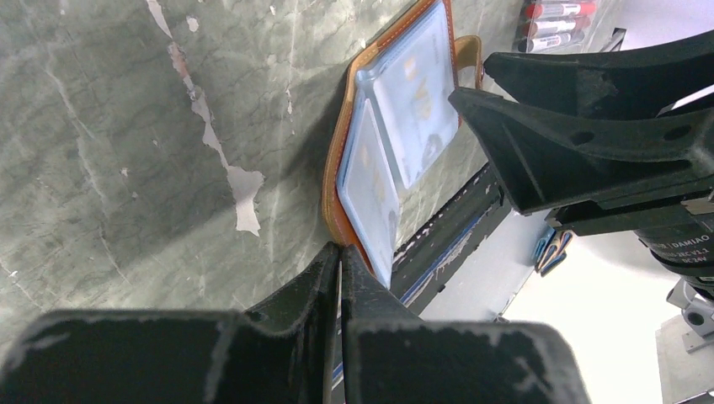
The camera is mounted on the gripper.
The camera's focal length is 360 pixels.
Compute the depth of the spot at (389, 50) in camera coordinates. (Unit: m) Maybe 0.176 metres.
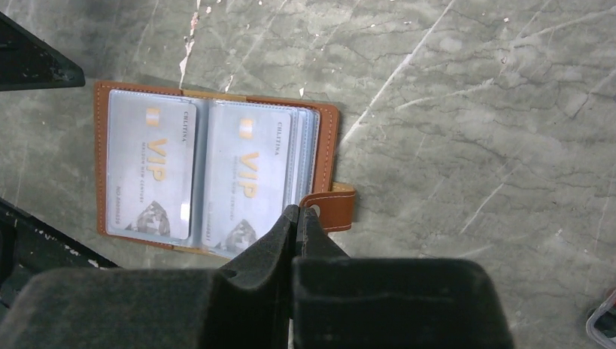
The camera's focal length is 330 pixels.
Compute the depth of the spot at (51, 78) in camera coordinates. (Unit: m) Maybe 0.206 metres.
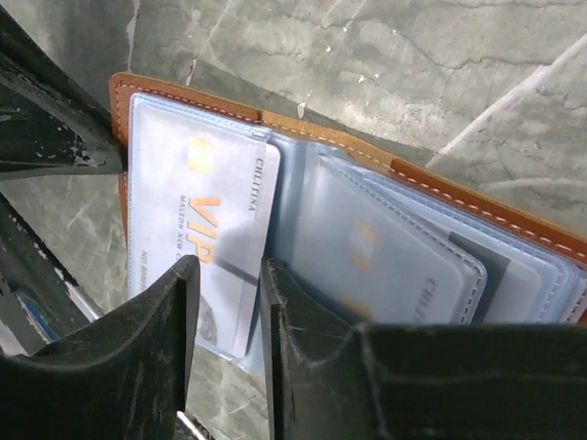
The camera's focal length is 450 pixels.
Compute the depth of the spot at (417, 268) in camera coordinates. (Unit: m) Maybe 0.112 metres.
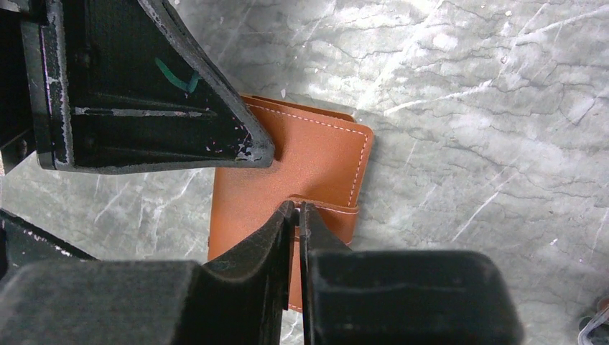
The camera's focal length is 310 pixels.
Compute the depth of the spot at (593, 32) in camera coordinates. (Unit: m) Maybe 0.121 metres.
